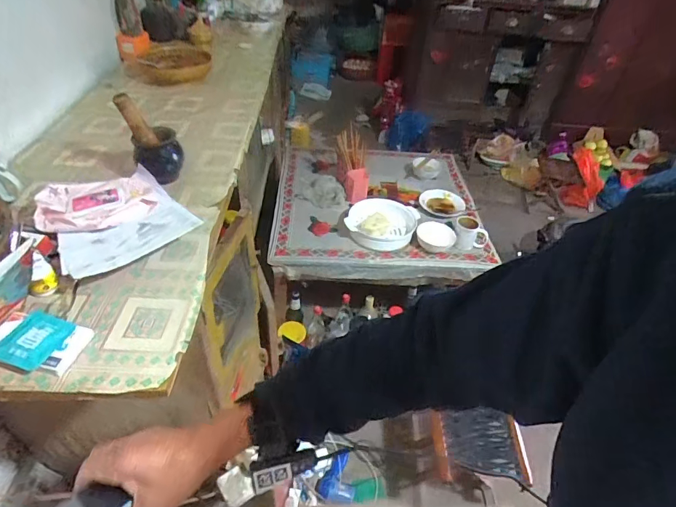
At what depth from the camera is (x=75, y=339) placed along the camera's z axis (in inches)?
23.30

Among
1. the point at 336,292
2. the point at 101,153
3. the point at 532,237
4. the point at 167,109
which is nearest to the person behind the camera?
the point at 101,153

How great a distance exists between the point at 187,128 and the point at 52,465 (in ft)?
3.029

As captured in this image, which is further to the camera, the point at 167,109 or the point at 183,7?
the point at 183,7

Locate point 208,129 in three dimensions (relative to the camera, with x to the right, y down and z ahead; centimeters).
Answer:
(-34.2, -32.7, 111.8)

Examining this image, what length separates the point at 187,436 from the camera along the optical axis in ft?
1.398

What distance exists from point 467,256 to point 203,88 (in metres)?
0.997

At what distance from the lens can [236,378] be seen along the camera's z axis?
43.73 inches

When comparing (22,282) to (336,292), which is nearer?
(22,282)

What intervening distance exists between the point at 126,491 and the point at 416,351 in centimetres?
30.4

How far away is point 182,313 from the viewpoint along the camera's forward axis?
0.653m

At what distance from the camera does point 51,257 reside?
2.361 ft

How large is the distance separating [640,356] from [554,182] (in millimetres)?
2754

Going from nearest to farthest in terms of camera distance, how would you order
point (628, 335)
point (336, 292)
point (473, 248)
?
point (628, 335) < point (473, 248) < point (336, 292)

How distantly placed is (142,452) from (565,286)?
0.397m

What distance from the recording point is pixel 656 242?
20.1cm

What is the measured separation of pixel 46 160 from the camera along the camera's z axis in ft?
3.056

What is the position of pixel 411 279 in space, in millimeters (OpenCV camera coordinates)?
(251, 88, 1440)

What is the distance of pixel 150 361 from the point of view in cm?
58.8

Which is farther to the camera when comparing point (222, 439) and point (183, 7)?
point (183, 7)

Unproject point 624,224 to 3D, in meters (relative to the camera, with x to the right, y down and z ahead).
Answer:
(0.147, -0.015, 0.218)

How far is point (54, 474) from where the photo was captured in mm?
1101

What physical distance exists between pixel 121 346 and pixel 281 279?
0.860 meters
